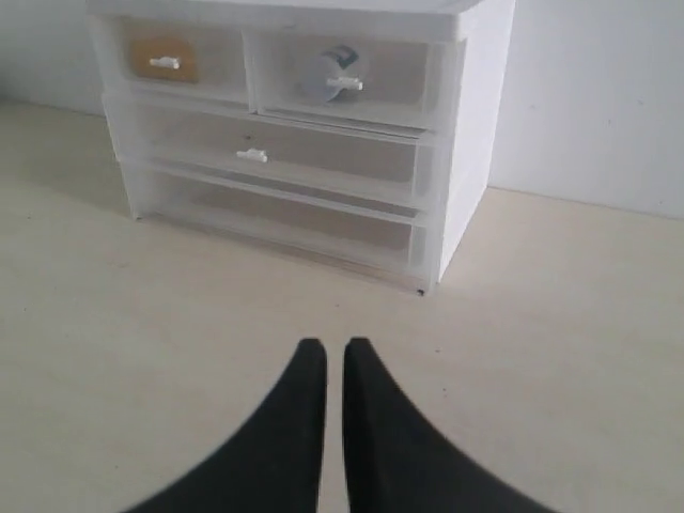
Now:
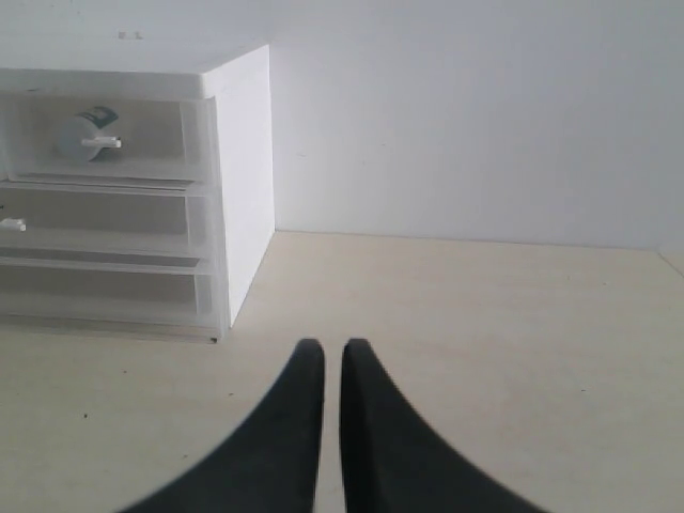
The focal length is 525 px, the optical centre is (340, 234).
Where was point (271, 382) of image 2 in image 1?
[479, 348]
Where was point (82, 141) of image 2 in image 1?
[327, 81]
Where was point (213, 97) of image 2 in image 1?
[464, 40]
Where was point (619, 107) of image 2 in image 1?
out of view
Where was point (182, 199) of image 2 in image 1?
[413, 147]
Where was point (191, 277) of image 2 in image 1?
[409, 227]
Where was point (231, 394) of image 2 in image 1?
[437, 352]
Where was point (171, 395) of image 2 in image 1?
[379, 340]
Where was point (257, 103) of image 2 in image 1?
[497, 46]
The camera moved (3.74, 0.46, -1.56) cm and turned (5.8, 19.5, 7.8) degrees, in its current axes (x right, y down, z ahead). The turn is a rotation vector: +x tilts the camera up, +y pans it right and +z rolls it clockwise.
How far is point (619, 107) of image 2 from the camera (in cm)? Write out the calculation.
In image 1: out of view, so can't triangulate
Estimated depth ≈ 62.5 cm
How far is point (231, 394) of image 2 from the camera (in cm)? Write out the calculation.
In image 1: (437, 352)
Lens distortion: small
With the camera's turn undone = (437, 352) rotated by (-5.8, -19.5, -7.8) degrees = (276, 406)
Parallax in x = 276 − 231 = 45 px
Pixels from centre = 276 − 340 = -64 px
Depth = (focal length × move right − pixels from centre × move ahead) / parallax = (525 × 3.74 − (-64) × (-1.56)) / 45 = (1963.5 − 99.84) / 45 = 1863.66 / 45 = 41.4 cm
